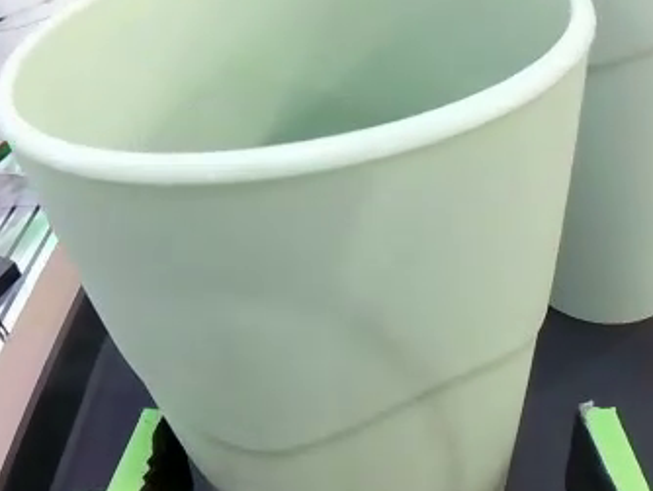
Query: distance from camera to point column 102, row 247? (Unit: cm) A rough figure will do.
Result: about 7 centimeters
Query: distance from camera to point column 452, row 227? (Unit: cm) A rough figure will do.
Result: about 7 centimeters
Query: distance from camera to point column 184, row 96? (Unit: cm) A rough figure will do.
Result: about 13 centimeters
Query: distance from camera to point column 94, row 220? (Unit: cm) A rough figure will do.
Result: about 7 centimeters
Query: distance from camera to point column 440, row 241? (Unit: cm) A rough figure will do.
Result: about 7 centimeters
